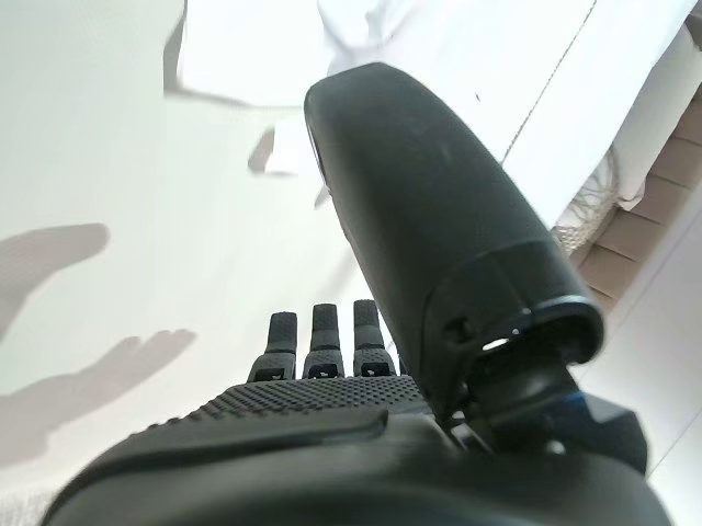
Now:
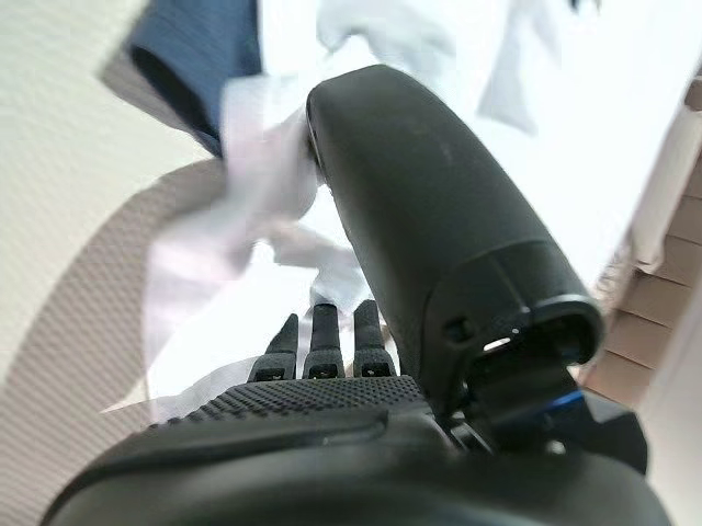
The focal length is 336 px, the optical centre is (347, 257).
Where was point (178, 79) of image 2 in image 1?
out of view
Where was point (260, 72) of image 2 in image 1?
out of view
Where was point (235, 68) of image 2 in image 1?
out of view
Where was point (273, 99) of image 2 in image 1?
out of view
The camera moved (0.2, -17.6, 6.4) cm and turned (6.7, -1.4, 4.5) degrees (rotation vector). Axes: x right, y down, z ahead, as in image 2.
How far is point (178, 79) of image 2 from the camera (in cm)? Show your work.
Same point in image 1: out of view, so can't triangulate
Depth: about 12.5 cm
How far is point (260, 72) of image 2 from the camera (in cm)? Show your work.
Same point in image 1: out of view, so can't triangulate
Depth: about 12.0 cm
